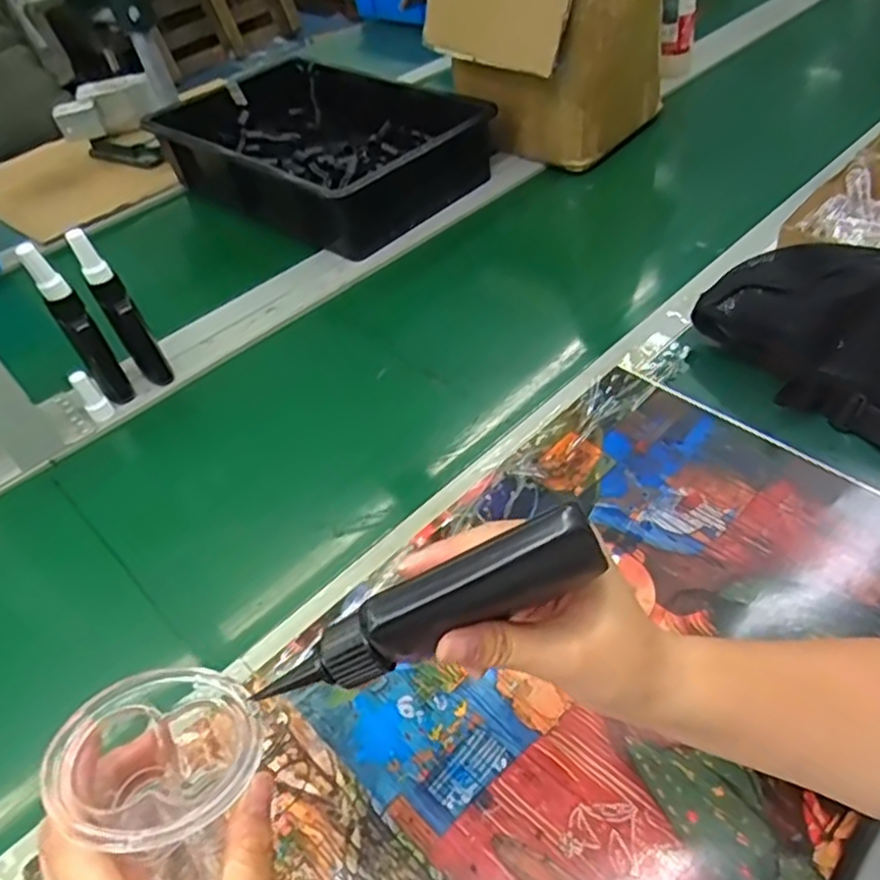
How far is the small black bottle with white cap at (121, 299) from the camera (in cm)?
64.1
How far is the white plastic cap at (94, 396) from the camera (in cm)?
64.4
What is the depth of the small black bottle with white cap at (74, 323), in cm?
62.5
